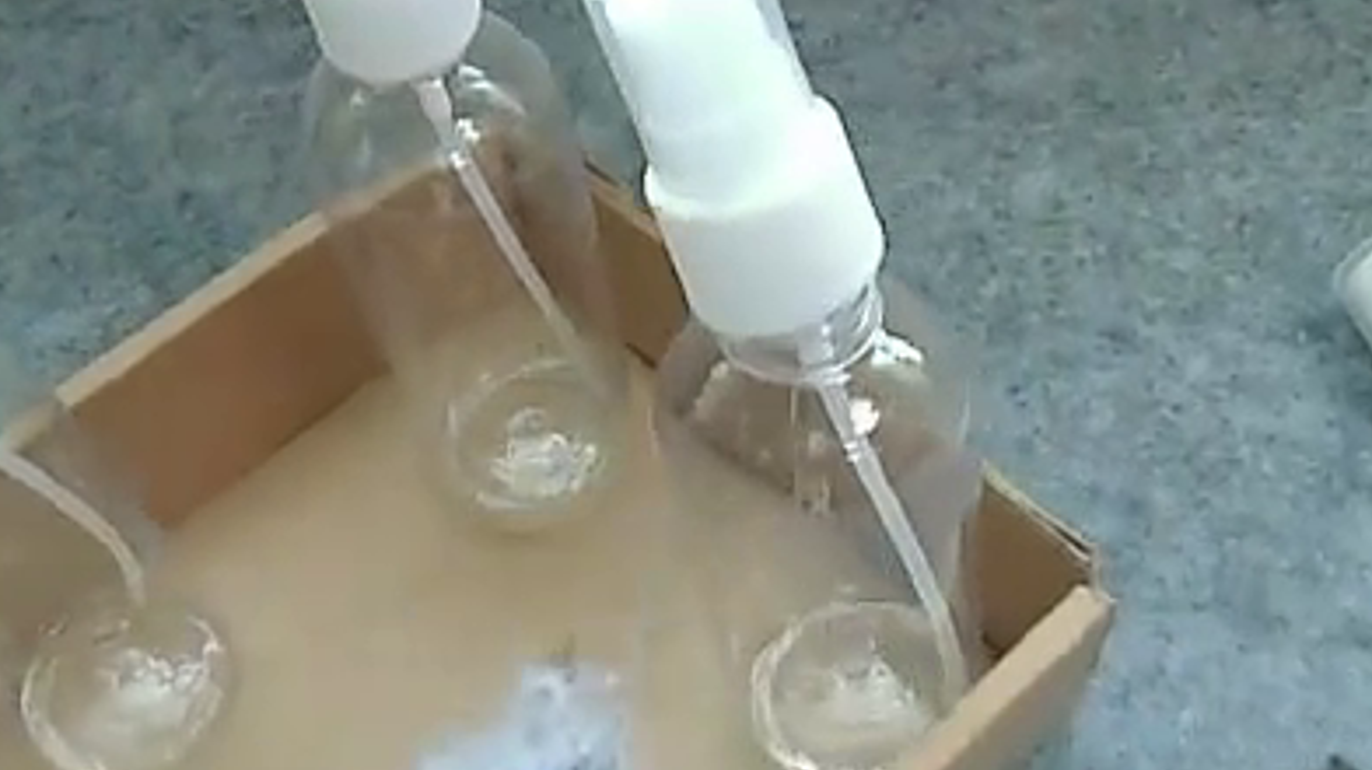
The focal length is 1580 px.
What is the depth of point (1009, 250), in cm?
31.3
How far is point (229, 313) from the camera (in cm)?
27.7
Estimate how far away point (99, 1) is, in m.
0.39
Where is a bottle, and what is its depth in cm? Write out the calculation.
Location: (435, 106)
Edge pixels: (309, 157), (551, 76)
Span in pixels = sqrt((551 - 309)^2 + (157 - 76)^2) = 255 px
True span: about 3.7 cm
Distance = focal length * true span / span in pixels = 1580 * 3.7 / 255 = 22.9 cm
